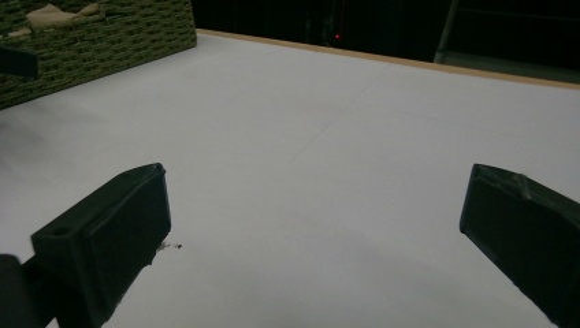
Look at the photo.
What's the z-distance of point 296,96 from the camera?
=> 0.341 m
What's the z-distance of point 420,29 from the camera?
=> 1.448 m
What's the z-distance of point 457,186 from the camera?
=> 0.213 m
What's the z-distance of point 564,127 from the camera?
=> 0.279 m
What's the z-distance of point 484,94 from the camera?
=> 0.338 m
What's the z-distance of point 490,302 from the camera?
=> 0.145 m
